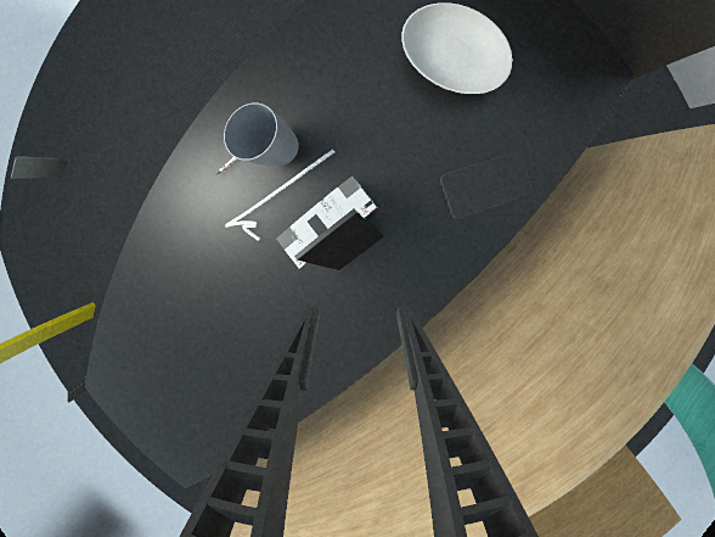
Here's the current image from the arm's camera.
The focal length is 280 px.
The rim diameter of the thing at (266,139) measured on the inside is 7.3 centimeters.
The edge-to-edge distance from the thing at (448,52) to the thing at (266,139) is 20.4 centimeters.
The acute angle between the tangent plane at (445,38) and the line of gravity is 87°.
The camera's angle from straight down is 14°.
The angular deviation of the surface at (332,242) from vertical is 23°.
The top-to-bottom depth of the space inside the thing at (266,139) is 11.2 centimeters.
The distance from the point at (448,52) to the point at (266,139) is 33.6 centimeters.
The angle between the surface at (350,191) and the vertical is 90°.
